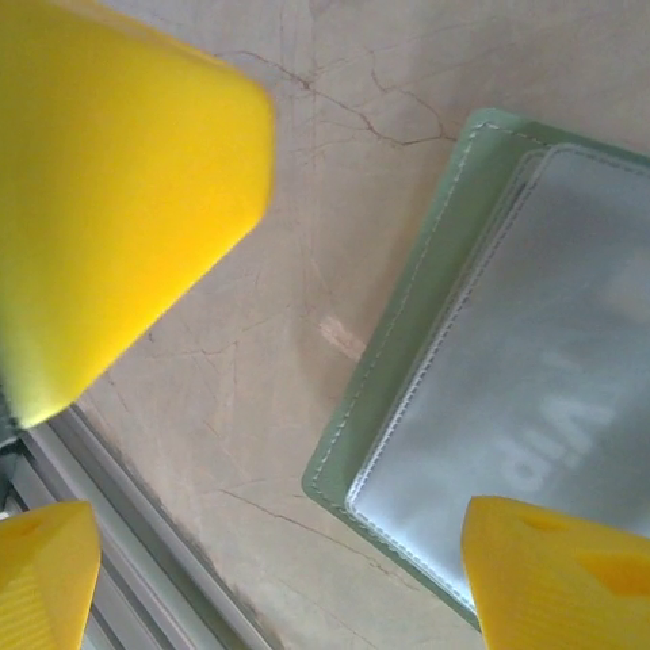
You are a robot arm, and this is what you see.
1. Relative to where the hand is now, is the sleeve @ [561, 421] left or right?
Right.
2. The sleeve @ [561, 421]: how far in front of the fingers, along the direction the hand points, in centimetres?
1.8 centimetres.
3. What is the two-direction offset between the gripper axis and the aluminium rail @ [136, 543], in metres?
0.055 metres left, then 0.098 metres down.
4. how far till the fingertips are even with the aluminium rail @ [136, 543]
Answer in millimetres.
83 millimetres.
